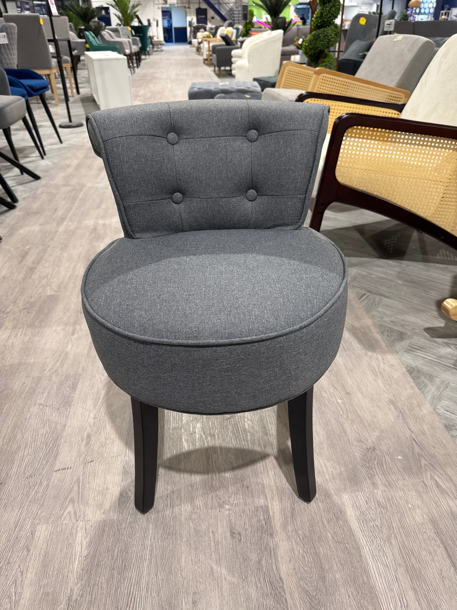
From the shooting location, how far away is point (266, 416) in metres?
1.16

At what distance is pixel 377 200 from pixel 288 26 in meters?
9.62

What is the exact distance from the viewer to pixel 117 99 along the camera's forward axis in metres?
4.71

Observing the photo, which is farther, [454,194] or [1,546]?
[454,194]

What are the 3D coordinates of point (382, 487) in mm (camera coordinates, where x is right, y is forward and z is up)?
(358, 963, -425)

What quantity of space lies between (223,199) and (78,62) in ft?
36.0

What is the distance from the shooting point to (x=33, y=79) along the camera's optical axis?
339cm

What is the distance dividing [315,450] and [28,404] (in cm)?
82

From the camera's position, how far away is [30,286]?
1.78 m

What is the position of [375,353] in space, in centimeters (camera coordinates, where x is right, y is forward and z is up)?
(49, 138, -16)

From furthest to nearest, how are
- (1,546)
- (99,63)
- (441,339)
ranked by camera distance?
(99,63) > (441,339) > (1,546)

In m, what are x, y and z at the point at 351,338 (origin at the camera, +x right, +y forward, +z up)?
(0.43, 1.45, -0.12)

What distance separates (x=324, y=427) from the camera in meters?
1.12

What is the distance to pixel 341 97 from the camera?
2100mm

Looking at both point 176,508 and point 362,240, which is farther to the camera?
point 362,240

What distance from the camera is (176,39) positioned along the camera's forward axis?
2466cm

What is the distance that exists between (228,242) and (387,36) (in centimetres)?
278

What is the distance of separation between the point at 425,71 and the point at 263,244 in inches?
70.7

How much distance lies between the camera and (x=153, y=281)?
0.78 meters

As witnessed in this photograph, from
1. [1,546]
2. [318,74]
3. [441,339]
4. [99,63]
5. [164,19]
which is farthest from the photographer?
[164,19]

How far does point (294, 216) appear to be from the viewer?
102 centimetres

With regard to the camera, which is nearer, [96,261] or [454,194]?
[96,261]

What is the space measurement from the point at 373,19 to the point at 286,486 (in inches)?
330
